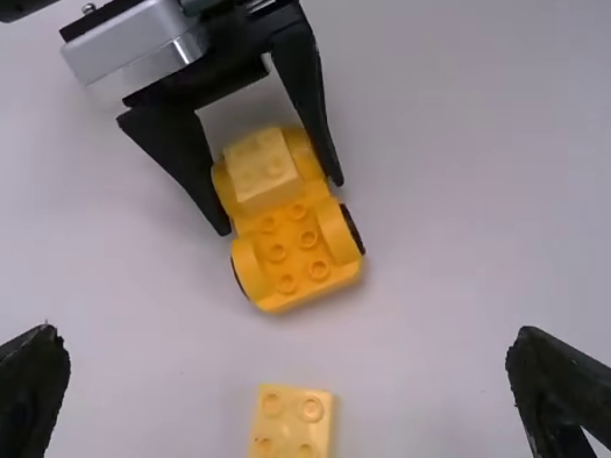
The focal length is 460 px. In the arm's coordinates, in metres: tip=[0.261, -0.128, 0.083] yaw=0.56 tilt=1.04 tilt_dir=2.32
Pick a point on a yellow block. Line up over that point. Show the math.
Yellow block: pixel (292, 421)
Going straight down, the gripper lands at: (370, 412)
Error right in the image ≈ -0.029 m
Error up in the image ≈ -0.004 m
Image right, in the arm's axes = (cos(yaw), sin(yaw)) = (cos(0.56), sin(0.56)) = (0.847, 0.531)
Image up, in the arm's axes = (-sin(yaw), cos(yaw)) = (-0.531, 0.847)
Move = error right × image right + error up × image up = -0.029 × (0.847, 0.531) + (-0.004) × (-0.531, 0.847) = (-0.022, -0.019) m
New position = tip + move = (0.261, -0.128) + (-0.022, -0.019) = (0.239, -0.147) m
Length of the move = √((-0.022)² + (-0.019)²) = 0.029 m
Already lined up (within 0.02 m)? 0.029 ≥ 0.02, so no
